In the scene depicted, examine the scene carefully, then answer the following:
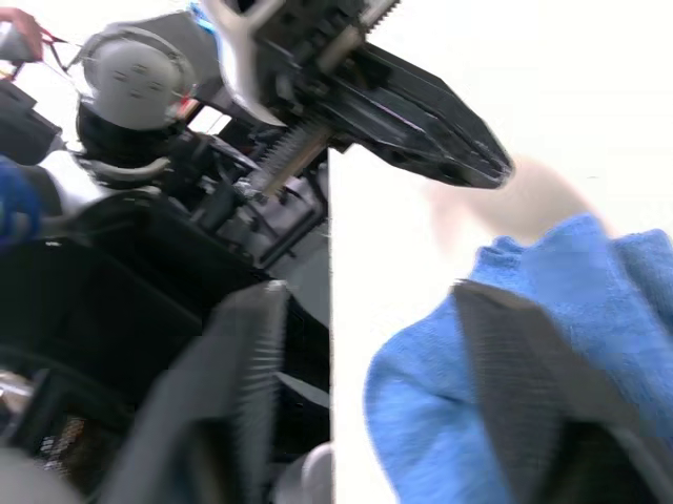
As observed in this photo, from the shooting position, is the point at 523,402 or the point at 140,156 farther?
the point at 140,156

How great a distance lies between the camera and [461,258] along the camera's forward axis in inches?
7.79

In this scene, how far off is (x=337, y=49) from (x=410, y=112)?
0.125 feet

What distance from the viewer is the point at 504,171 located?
4.86 inches

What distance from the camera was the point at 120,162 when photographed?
27.4 cm

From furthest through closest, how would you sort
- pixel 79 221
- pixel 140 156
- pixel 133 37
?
pixel 79 221 > pixel 140 156 > pixel 133 37

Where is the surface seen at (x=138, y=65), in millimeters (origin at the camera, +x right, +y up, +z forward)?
(-103, 95, 210)

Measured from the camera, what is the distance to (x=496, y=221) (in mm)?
194

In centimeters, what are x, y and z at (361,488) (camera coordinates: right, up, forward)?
(1.0, -9.6, 16.3)

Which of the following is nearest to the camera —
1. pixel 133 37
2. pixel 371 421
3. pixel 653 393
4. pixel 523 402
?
pixel 523 402

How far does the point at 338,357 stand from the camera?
0.735ft

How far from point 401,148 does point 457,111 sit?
21 millimetres

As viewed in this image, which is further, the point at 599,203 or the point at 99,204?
the point at 99,204

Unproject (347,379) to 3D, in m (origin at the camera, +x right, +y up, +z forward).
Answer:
(0.005, -0.066, 0.209)

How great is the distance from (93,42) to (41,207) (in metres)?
0.147

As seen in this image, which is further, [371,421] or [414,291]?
[414,291]

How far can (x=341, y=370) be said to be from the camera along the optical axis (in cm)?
21.6

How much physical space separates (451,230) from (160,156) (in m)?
0.202

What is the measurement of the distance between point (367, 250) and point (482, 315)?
17.8 centimetres

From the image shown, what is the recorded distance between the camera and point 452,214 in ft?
0.725

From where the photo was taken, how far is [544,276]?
4.71 inches

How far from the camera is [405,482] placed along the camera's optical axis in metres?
0.128
